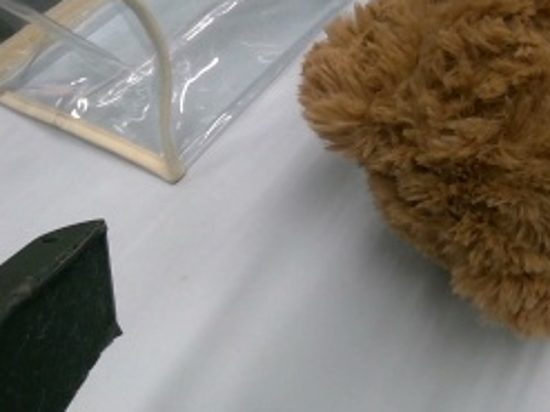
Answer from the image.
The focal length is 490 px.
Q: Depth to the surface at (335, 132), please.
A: 17.9 cm
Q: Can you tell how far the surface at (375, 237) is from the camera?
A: 24.5 cm
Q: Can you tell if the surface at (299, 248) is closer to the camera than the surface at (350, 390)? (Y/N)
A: N
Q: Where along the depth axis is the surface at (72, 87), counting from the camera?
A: 36.7 cm
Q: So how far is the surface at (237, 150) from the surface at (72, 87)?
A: 15.4 cm
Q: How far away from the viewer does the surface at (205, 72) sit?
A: 35.2 cm
